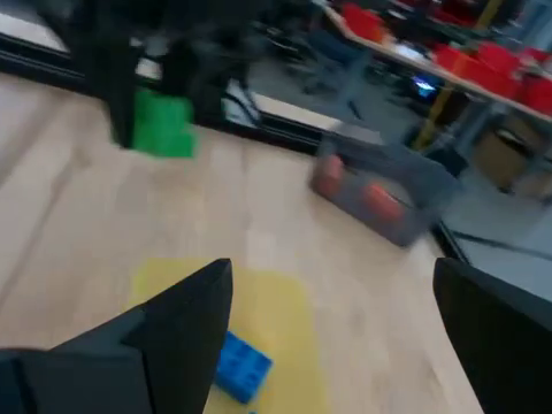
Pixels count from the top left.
Q1. Compared to 20 millimetres, is the green block at x=162, y=128 wider? Reply YES or NO.
A1. YES

Q2. Find the depth of the green block at x=162, y=128.
A2. ~247 millimetres

